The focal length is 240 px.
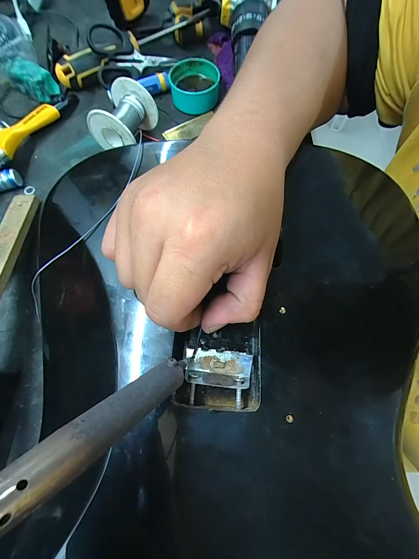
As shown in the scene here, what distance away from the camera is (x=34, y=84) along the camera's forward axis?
28.5 cm

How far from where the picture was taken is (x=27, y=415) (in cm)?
19.0

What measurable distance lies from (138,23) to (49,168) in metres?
0.235

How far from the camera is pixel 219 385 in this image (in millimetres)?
148

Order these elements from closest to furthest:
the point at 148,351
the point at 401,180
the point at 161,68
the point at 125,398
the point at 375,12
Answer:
the point at 125,398, the point at 148,351, the point at 375,12, the point at 401,180, the point at 161,68

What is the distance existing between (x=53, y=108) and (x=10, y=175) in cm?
10.0

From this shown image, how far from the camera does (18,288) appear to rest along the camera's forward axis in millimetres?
223

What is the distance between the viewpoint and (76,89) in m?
0.306

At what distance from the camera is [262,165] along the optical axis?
0.456 ft

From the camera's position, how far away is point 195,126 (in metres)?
0.274

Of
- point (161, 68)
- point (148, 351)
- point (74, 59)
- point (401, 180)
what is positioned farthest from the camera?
point (161, 68)

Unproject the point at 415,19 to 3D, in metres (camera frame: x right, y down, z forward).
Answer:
(0.163, -0.206, 0.187)

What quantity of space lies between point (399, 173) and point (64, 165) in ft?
1.199

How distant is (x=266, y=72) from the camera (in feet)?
0.575

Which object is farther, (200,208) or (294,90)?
(294,90)

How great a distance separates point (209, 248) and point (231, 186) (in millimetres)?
37

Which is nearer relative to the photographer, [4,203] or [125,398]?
[125,398]

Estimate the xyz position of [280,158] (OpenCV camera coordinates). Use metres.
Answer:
(0.045, -0.077, 0.153)

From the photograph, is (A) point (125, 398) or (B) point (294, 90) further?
(B) point (294, 90)

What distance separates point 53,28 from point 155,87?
21.8 centimetres

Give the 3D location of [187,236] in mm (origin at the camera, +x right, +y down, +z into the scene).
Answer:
(-9, -19, 104)

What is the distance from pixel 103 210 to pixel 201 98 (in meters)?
0.183

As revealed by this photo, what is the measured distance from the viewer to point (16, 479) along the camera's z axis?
0.229ft
